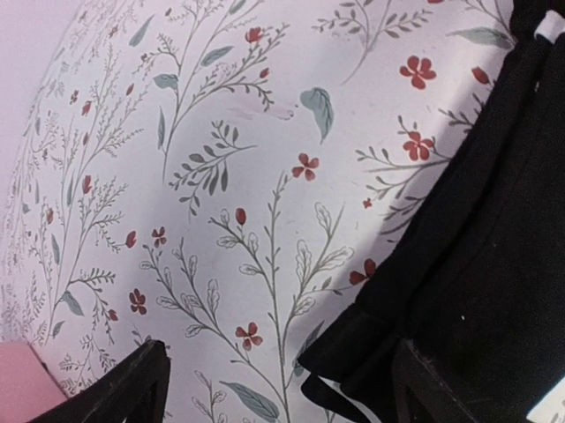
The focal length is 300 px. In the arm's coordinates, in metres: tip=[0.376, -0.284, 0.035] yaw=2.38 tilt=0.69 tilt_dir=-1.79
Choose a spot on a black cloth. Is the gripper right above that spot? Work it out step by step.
Black cloth: at (470, 285)
Spot straight below the gripper: (309, 334)
Error right in the picture ≈ 0.064 m
Error up in the picture ≈ 0.023 m
Picture right, in the arm's axes = (cos(yaw), sin(yaw)) = (cos(2.38), sin(2.38)) = (-0.724, 0.690)
Picture up, in the arm's axes = (-sin(yaw), cos(yaw)) = (-0.690, -0.724)
Move = error right · picture right + error up · picture up = 0.064 · (-0.724, 0.690) + 0.023 · (-0.690, -0.724) = (-0.062, 0.028) m
New position = tip + move = (0.376, -0.284) + (-0.062, 0.028) = (0.314, -0.256) m
Distance to move = √((-0.062)² + 0.028²) = 0.068 m
Lined up (within 0.02 m)? 0.068 ≥ 0.02, so no
